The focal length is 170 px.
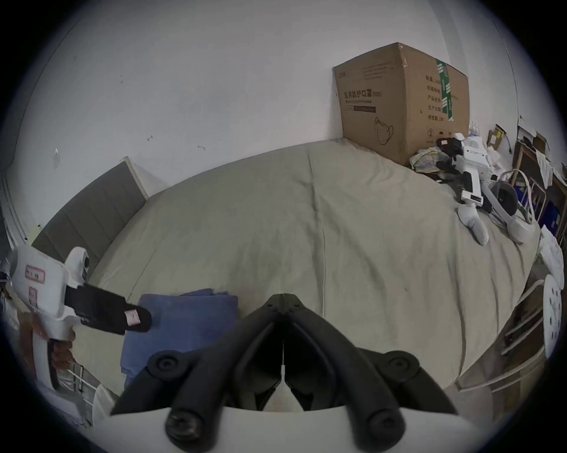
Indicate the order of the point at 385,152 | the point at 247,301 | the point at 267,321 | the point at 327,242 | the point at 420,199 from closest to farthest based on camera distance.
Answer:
the point at 267,321, the point at 247,301, the point at 327,242, the point at 420,199, the point at 385,152

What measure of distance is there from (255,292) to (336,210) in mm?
258

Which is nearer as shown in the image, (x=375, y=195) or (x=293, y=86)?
(x=375, y=195)

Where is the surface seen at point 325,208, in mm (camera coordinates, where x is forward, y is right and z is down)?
(397, 103, -45)

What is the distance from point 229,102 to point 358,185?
34.54 inches

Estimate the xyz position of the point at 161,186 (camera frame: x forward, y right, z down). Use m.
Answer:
(1.008, -0.901, -0.296)

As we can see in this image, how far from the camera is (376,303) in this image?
20.1cm

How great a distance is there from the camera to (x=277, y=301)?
9.9 centimetres

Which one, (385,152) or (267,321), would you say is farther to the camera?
(385,152)

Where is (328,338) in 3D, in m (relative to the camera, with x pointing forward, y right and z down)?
(0.062, 0.020, 0.050)

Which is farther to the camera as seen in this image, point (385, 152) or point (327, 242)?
point (385, 152)

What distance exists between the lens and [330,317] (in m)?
0.204

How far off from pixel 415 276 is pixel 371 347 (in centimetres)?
13.7

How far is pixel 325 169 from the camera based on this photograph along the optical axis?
57.8 cm

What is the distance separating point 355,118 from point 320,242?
830mm

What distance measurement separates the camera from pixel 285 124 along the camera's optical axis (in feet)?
3.010

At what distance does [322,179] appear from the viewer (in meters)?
0.519

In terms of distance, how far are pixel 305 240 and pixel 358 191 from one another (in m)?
0.229

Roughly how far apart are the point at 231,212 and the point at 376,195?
0.410m

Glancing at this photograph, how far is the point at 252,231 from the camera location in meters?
0.389

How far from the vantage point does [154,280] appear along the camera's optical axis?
1.064ft

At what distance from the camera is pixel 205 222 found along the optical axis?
18.58 inches

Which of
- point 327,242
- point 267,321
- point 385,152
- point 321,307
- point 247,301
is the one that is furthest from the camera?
point 385,152
